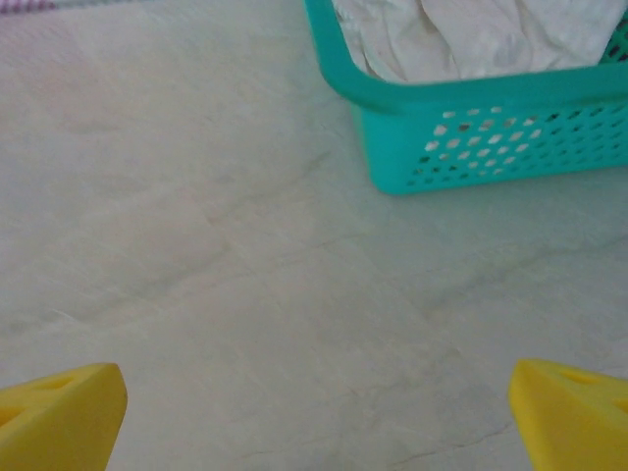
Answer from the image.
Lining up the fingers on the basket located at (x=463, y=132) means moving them 70mm right and 37mm up.
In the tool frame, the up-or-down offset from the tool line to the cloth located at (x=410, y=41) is 77mm up.
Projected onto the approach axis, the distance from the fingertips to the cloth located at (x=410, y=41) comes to 224mm.
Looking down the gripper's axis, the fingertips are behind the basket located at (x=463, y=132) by 114mm.
